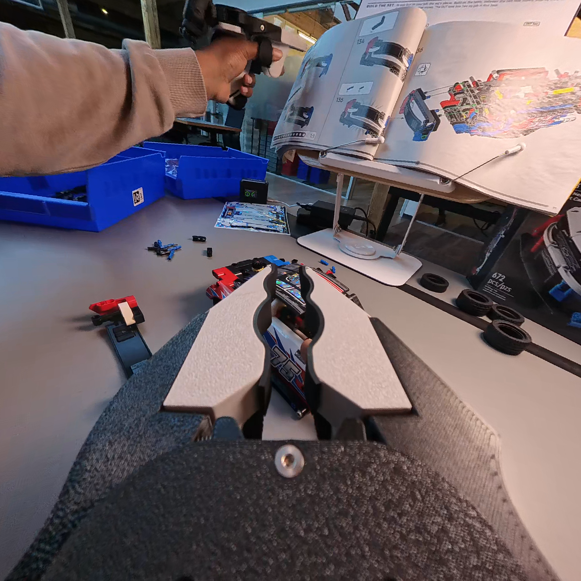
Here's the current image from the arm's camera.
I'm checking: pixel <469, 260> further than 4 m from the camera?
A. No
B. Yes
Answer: A
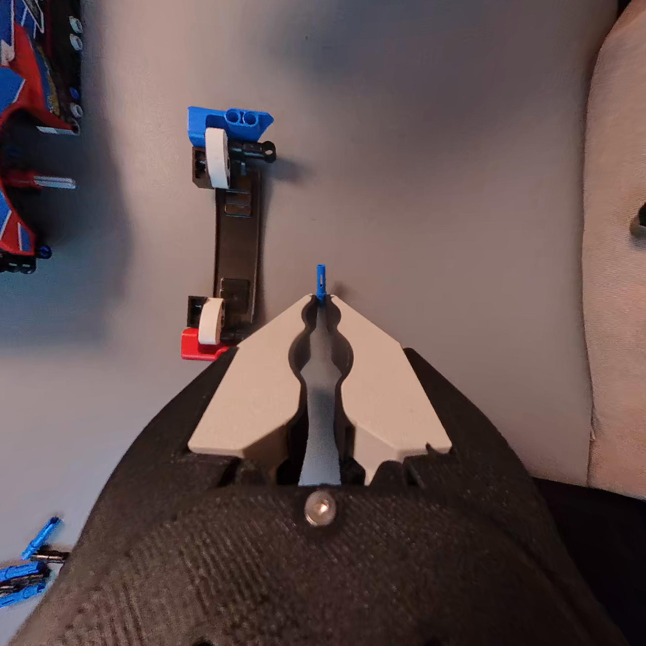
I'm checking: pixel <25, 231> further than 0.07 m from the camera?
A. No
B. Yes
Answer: B
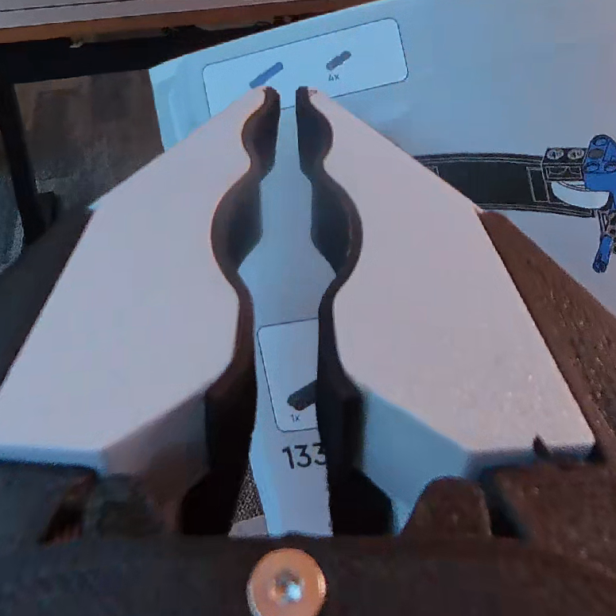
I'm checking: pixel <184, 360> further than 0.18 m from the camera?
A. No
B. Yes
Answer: A
